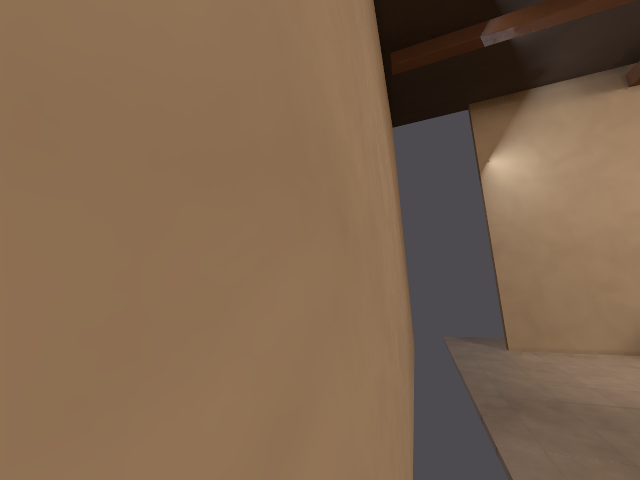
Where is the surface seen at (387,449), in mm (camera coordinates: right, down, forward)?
(143, 444, 539)

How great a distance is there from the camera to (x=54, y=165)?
0.071 metres

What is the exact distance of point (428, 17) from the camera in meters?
2.206

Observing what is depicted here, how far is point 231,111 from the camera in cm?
14.9

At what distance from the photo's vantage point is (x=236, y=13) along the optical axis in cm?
16.4

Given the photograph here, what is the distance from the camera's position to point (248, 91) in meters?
0.168

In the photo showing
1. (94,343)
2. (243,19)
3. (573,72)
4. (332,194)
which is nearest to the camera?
(94,343)

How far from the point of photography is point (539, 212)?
2889 millimetres

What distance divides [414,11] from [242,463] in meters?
2.999

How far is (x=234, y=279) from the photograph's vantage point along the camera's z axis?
0.448 ft

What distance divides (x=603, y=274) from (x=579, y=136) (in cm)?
154.2

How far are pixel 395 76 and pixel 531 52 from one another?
134.5cm

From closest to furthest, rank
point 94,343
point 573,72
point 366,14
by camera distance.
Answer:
1. point 94,343
2. point 366,14
3. point 573,72

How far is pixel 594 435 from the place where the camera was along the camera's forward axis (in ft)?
4.205

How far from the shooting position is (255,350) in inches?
5.81

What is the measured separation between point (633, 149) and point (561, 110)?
0.794m

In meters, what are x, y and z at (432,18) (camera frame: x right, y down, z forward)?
(0.981, -1.932, 2.216)

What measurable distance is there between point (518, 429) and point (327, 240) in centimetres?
180.8

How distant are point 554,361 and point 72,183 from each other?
3460 millimetres

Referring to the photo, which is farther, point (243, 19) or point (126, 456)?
point (243, 19)

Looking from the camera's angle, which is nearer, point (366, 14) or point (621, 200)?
point (366, 14)

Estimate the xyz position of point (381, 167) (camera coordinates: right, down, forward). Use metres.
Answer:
(0.274, -0.323, 1.133)

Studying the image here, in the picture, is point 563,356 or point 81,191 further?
point 563,356
